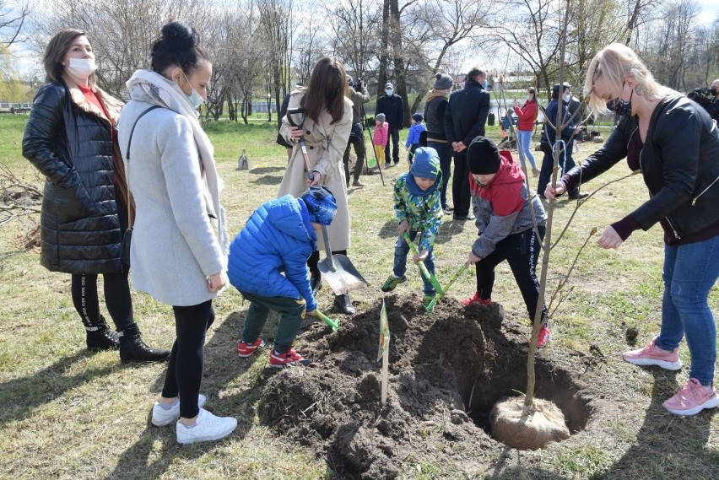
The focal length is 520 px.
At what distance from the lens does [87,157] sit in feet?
10.3

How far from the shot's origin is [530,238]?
11.1ft

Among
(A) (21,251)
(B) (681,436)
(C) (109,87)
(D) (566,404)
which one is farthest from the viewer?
(C) (109,87)

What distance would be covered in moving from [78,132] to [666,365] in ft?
12.5

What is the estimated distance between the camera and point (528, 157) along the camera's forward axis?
1057 cm

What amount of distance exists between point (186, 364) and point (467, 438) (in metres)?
1.44

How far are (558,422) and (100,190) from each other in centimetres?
299

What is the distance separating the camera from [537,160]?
12812 millimetres

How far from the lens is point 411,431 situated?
2.66 m

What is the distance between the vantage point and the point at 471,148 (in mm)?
3182

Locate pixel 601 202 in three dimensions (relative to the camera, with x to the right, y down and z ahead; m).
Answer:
(3.79, -0.60, 8.14)

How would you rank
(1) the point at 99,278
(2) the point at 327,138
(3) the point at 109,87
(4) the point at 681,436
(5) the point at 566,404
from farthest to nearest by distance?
(3) the point at 109,87 → (1) the point at 99,278 → (2) the point at 327,138 → (5) the point at 566,404 → (4) the point at 681,436

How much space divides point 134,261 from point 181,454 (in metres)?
0.99

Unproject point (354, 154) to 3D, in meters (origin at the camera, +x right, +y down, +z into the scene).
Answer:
(-0.10, -1.81, 11.03)

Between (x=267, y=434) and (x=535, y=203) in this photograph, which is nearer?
(x=267, y=434)

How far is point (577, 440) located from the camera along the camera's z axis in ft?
8.46

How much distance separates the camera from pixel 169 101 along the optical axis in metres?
2.06

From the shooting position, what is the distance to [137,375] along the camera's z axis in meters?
3.23

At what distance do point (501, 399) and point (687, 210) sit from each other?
1.52 m

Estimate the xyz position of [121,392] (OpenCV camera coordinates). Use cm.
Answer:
(-140, 90, 306)

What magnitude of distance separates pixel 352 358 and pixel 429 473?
3.21 ft

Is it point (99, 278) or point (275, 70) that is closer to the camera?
point (99, 278)

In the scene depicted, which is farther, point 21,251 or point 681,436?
point 21,251
